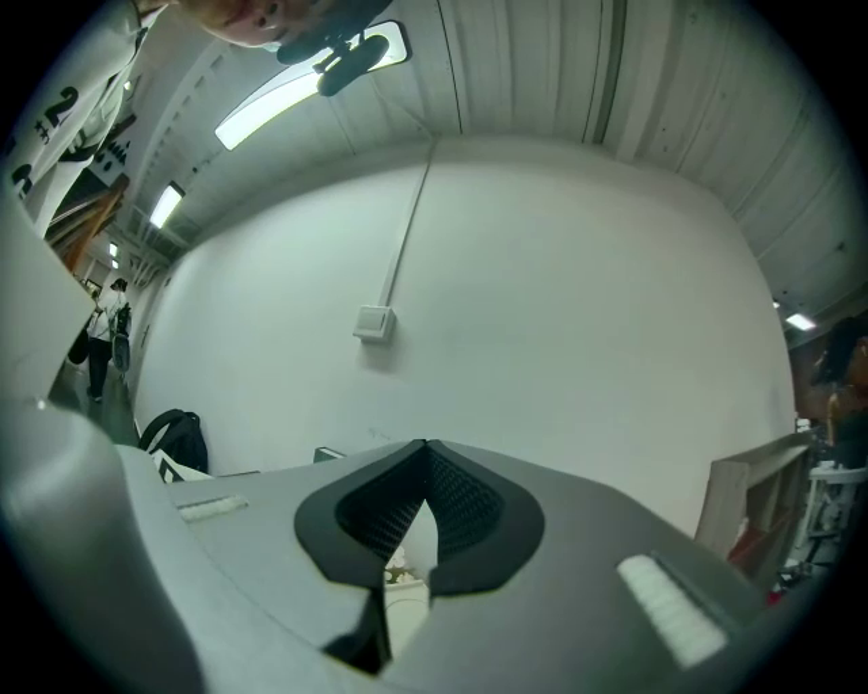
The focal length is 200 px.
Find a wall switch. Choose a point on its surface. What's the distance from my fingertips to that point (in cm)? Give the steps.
Where the fingertips would meet: pixel (418, 438), depth ≈ 10.7 cm
Wall switch: pixel (375, 321), depth ≈ 49.2 cm
Forward = object depth - fingertip depth = 49.2 - 10.7 = 38.5 cm
Right of the fingertips ≈ -13.2 cm
Down from the fingertips ≈ -10.3 cm
Total distance = √(forward² + right² + down²) = √(38.5² + (-13.2)² + (-10.3)²) = 42.0 cm
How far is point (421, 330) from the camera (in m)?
0.509
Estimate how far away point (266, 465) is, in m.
0.472
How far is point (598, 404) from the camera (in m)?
0.371
